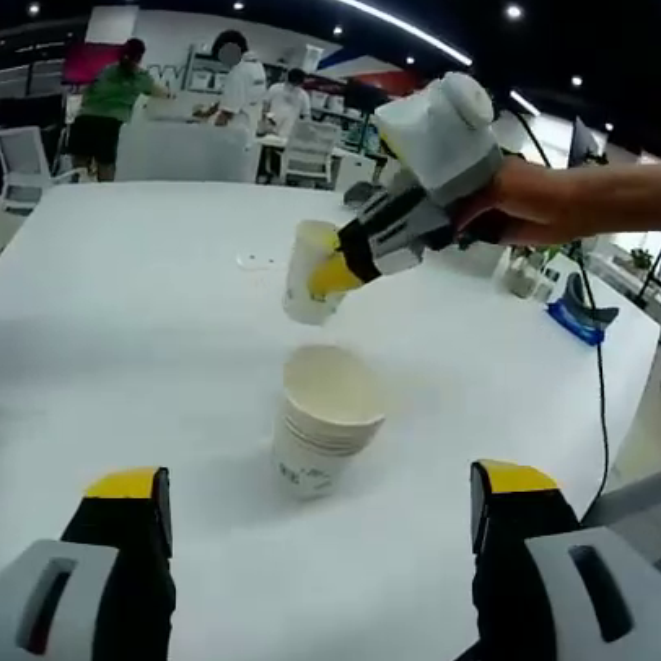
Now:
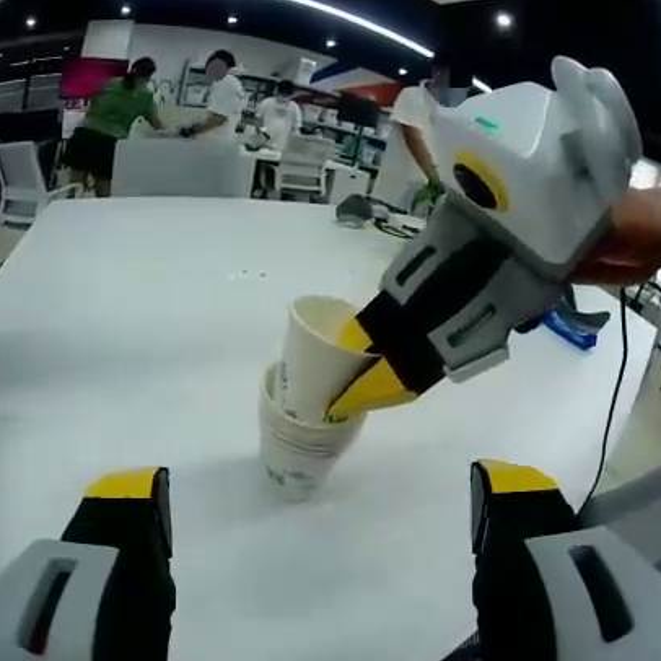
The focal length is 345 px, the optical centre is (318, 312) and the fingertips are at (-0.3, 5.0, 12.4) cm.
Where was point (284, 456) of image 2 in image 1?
[299, 454]
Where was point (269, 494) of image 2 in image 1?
[281, 492]
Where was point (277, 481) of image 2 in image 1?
[290, 479]
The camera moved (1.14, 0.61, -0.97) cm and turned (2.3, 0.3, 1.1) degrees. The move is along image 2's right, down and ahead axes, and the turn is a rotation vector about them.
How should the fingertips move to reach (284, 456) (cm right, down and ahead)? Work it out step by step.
In image 1: (299, 454)
Lens distortion: small
Corrected for the turn = (299, 454) rotated by (-2.3, -0.3, -1.1) degrees = (300, 471)
Shift in x = 300 - 284 = 16 px
Pixels from centre = 300 - 318 = -18 px
Depth = (focal length * move right - pixels from centre * move ahead) / shift = (345 * 1.14 - (-18) * (-0.97)) / 16 = (393.3 - 17.46) / 16 = 375.84 / 16 = 23.5 cm
Right of the camera: about -2.5 cm
Down from the camera: about 10.5 cm
Offset = (right, down, depth) - fingertips = (-2.5, 10.5, 23.5) - (-0.3, 5.0, 12.4) = (-2.2, 5.5, 11.1) cm
Would closing now pinch that exact spot? no
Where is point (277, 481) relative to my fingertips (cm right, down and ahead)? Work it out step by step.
In image 1: (290, 479)
Lens distortion: noticeable, but triangulation still works here
Corrected for the turn = (290, 479) rotated by (-2.3, -0.3, -1.1) degrees = (291, 497)
Shift in y = 497 - 481 = 16 px
Pixels from centre = 497 - 312 = 185 px
Depth = (focal length * move down - pixels from centre * move ahead) / shift = (345 * 0.61 - 185 * (-0.97)) / 16 = (210.45 - (-179.45)) / 16 = 389.9 / 16 = 24.4 cm
Right of the camera: about -3.1 cm
Down from the camera: about 13.2 cm
Offset = (right, down, depth) - fingertips = (-3.1, 13.2, 24.4) - (-0.3, 5.0, 12.4) = (-2.8, 8.2, 12.0) cm
Would closing now pinch that exact spot? no
